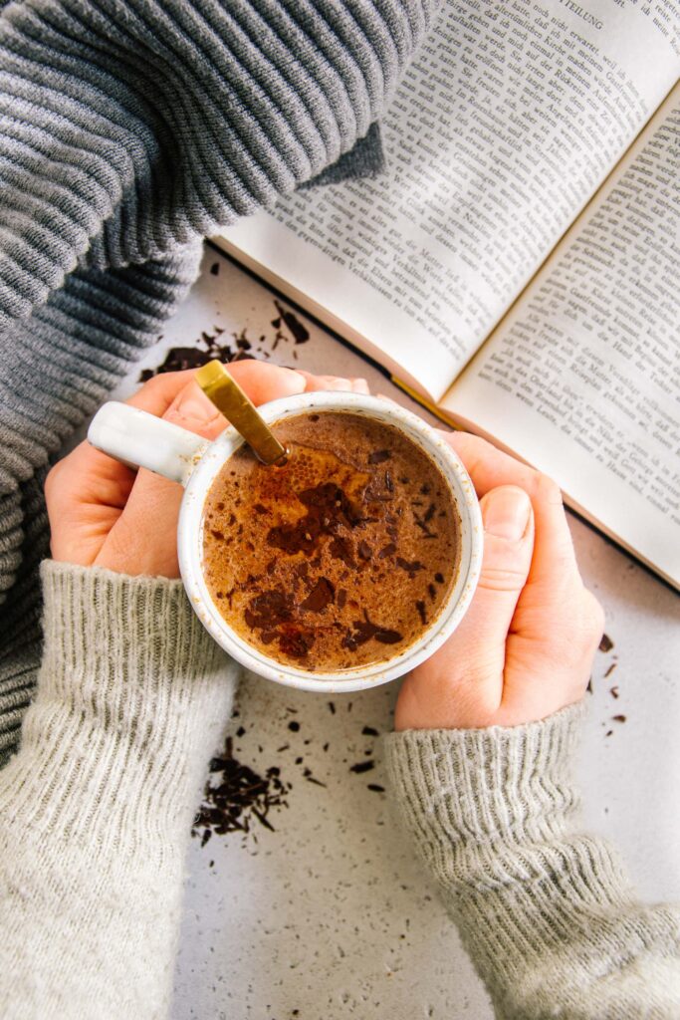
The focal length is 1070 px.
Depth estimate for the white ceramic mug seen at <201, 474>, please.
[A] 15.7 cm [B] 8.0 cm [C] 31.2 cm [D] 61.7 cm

C

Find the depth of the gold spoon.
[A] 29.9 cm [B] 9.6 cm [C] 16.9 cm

A

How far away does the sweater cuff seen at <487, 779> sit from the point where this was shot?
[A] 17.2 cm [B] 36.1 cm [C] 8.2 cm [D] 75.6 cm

B

